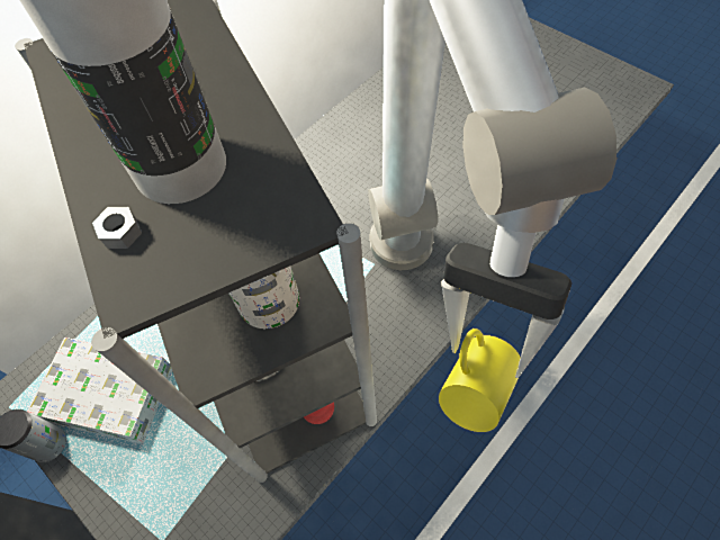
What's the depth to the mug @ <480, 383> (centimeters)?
72.2 cm
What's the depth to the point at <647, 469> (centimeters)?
159.5 cm
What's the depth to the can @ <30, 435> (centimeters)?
92.9 cm
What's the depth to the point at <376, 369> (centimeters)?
107.1 cm
